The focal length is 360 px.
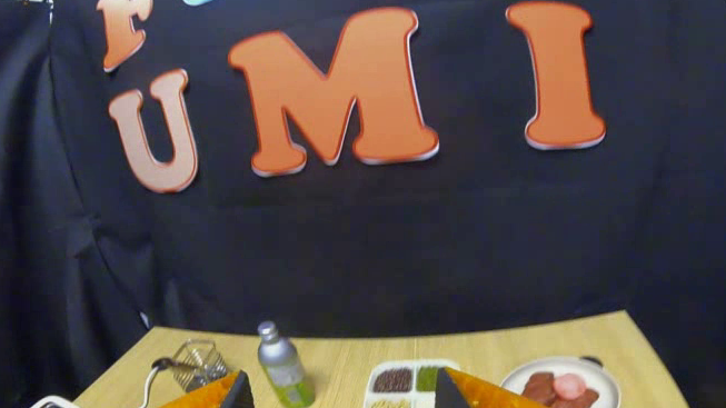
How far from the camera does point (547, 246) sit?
58.1 cm

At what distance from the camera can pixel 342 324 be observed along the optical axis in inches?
30.25

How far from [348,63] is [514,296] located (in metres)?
0.558

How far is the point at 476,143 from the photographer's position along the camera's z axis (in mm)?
550

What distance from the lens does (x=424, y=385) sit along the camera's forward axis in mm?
513

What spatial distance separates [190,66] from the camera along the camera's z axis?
62.2 centimetres

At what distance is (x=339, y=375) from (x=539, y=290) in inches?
16.21

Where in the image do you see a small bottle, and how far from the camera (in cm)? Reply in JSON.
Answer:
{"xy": [284, 365], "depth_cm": 47.8}

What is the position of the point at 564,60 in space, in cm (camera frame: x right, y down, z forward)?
(31.7, -26.3, 46.9)

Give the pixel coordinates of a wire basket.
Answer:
(199, 362)

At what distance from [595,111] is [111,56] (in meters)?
1.033

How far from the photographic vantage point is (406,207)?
0.620 m

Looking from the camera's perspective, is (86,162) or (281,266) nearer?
(281,266)

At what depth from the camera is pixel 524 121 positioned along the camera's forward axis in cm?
52.0

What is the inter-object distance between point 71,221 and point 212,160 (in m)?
0.622

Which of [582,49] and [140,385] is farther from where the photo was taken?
[140,385]

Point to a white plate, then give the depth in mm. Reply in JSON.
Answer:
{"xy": [598, 380], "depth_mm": 409}

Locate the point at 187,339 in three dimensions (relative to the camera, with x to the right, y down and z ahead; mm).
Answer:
(-417, 366, 739)

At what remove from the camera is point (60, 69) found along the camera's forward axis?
2.470 feet

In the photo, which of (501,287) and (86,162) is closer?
(501,287)
